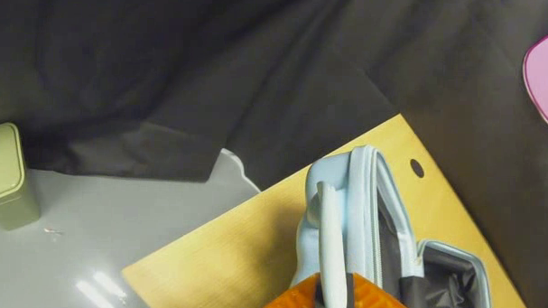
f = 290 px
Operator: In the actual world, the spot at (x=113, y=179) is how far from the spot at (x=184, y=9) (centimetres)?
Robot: About 70.2 centimetres.
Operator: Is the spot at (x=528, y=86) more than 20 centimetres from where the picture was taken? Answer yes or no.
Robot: Yes.
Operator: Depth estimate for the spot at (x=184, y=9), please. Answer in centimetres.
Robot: About 44.8 centimetres.
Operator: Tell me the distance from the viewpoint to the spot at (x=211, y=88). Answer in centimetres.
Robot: About 76.1 centimetres.
